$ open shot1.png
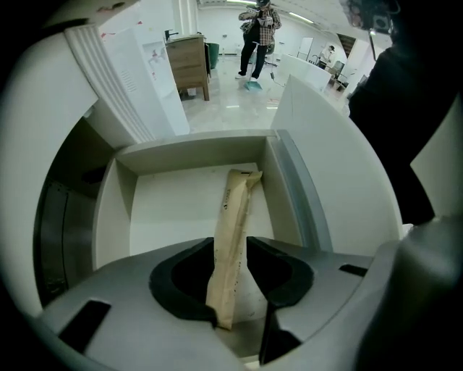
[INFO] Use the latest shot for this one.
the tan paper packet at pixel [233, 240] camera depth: 0.125 meters
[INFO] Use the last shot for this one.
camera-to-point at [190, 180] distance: 0.158 meters
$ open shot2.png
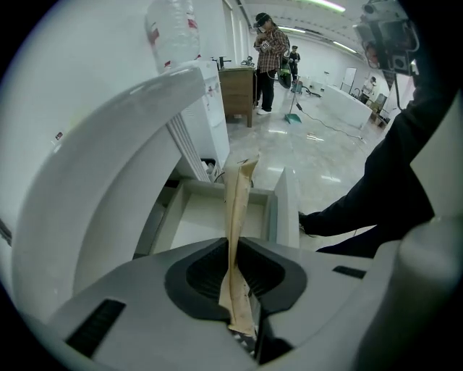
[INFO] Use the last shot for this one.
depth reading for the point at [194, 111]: 0.584 meters
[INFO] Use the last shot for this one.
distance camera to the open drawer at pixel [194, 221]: 0.270 meters
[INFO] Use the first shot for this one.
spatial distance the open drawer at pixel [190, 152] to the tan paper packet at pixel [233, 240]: 0.126 meters
